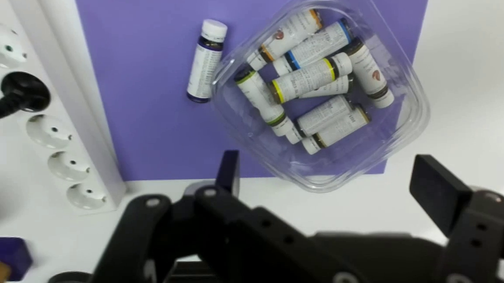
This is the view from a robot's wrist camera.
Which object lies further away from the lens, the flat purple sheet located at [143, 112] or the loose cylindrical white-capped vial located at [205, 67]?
the flat purple sheet

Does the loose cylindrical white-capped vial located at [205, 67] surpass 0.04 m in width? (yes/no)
no

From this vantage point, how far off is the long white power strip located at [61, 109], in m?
0.297 m

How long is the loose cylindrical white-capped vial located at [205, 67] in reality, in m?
0.079 m

